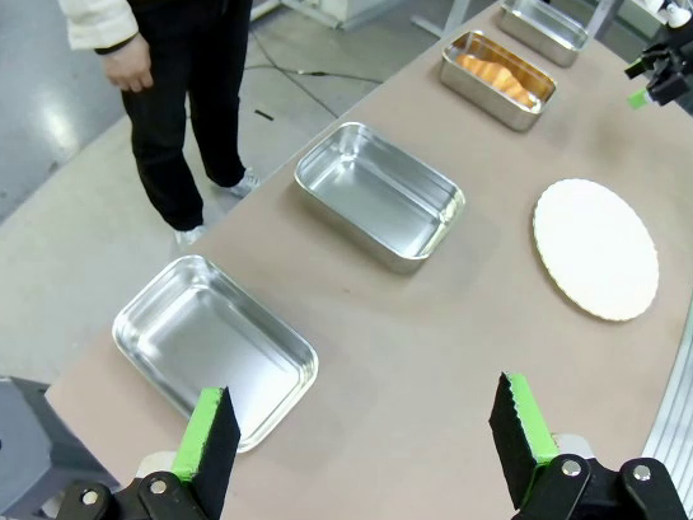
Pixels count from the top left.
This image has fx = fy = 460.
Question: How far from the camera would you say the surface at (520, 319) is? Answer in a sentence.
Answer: Seen from the camera, the surface at (520, 319) lies at a depth of 53.3 centimetres.

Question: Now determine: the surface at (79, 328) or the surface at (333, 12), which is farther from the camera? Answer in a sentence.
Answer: Looking at the surface at (79, 328) and the surface at (333, 12), the one further back is the surface at (333, 12).

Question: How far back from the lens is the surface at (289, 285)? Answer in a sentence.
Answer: The image puts the surface at (289, 285) at a depth of 51.2 centimetres.

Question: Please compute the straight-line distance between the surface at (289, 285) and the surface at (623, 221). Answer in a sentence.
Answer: The estimated distance from the surface at (623, 221) to the surface at (289, 285) is 51.1 centimetres.

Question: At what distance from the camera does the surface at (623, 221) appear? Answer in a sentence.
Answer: The camera is separated from the surface at (623, 221) by 62.2 centimetres.

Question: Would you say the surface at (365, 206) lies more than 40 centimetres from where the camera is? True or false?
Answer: True.

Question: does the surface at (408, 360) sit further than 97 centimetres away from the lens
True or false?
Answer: False.

